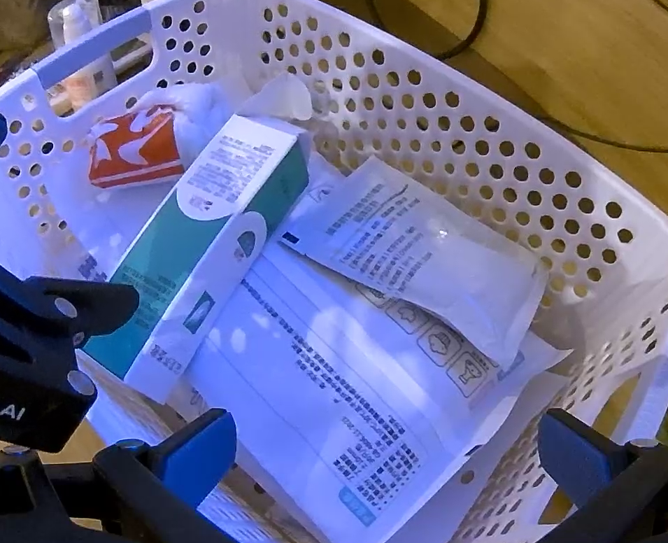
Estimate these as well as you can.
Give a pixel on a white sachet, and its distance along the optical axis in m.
(431,270), 0.237 metres
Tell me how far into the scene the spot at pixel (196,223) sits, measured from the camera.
0.212 metres
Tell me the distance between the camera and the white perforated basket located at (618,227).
0.214 metres
